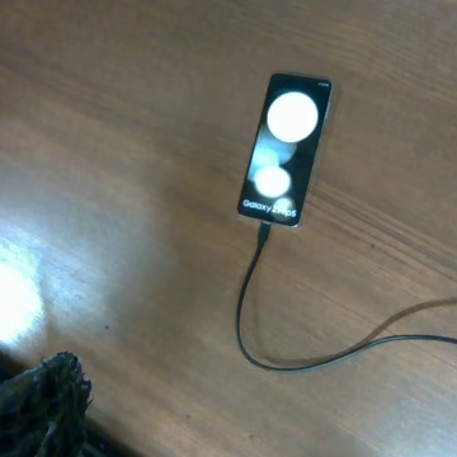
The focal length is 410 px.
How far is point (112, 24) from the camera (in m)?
0.526
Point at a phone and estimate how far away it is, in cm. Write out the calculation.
Position in the image: (300, 94)
Opposite edges: (266, 221), (303, 76)
Size in the image = √((303 - 266)² + (221 - 76)²) = 150 px
Physical size ≈ 16.8 cm
Depth = focal length × physical size / size in the image = 410 × 16.8 / 150 = 45.9 cm
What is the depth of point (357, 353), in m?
0.413
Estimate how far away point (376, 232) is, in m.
0.426
